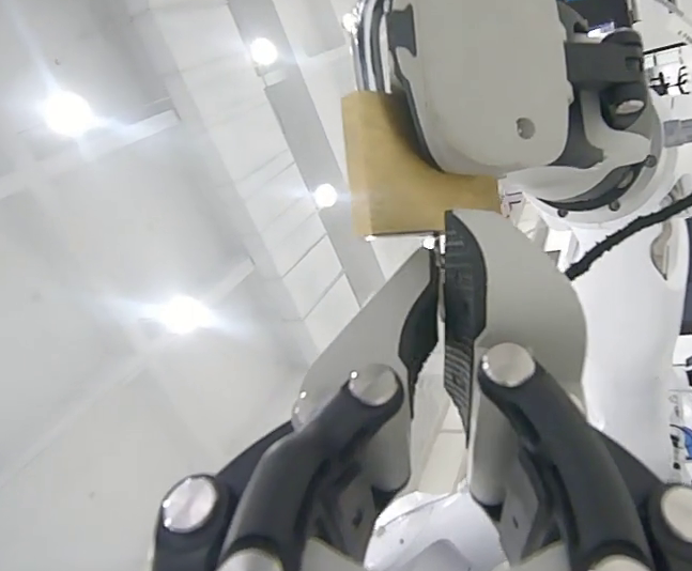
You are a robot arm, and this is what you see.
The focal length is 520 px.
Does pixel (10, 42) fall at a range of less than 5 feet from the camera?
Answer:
No
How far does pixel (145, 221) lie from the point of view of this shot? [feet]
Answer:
Approx. 12.6 feet
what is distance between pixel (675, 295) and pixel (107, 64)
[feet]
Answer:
Approx. 13.7 feet
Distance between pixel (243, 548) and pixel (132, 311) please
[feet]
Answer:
Approx. 12.8 feet
